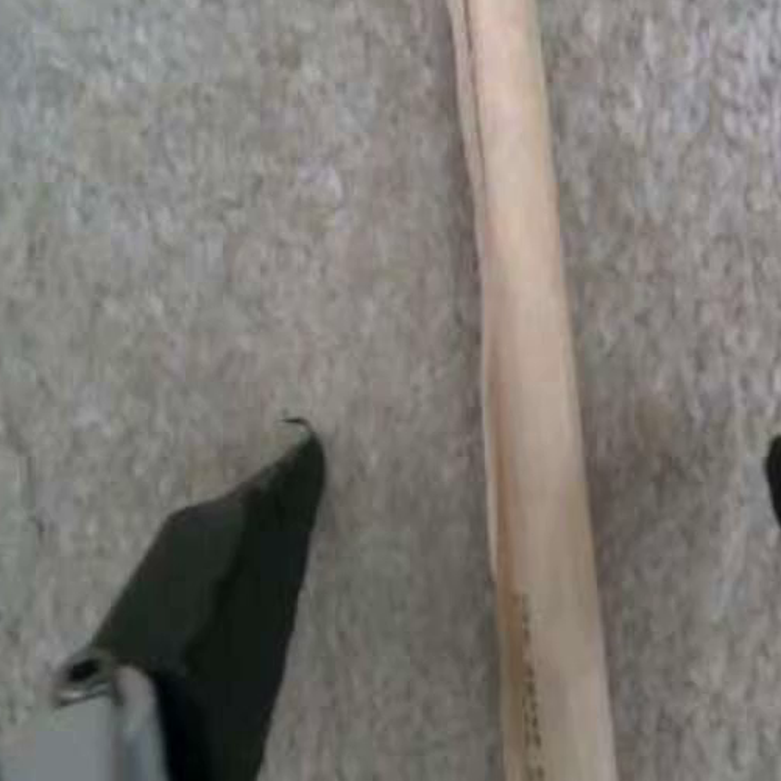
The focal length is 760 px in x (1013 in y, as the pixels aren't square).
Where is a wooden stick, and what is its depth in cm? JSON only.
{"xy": [555, 691], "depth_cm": 12.4}
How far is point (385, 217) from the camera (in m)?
0.135
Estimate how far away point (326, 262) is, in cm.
13.4
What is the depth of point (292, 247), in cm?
13.3
